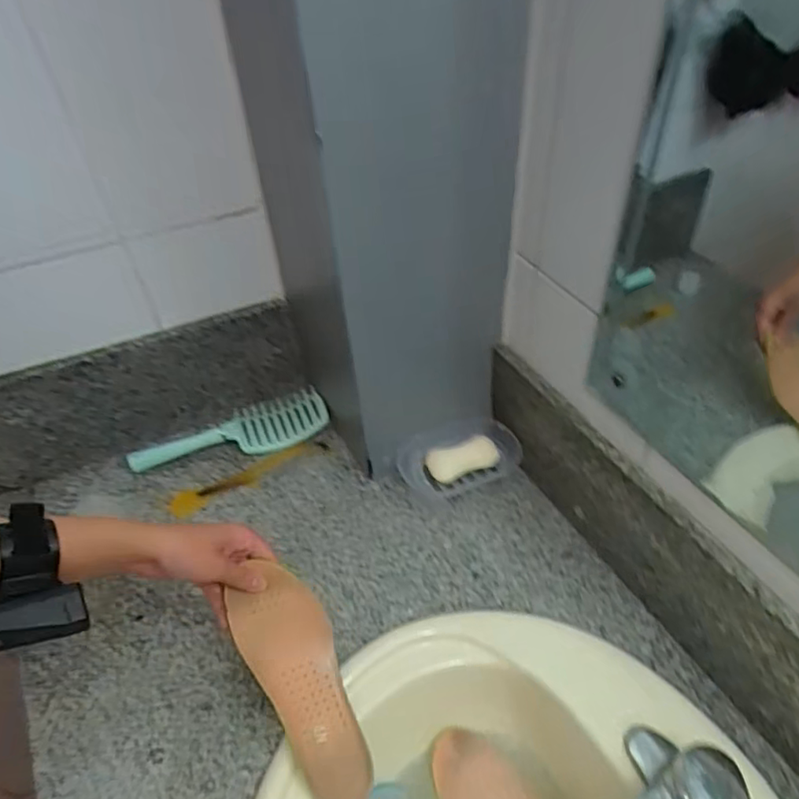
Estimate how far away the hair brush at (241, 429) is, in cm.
79.9
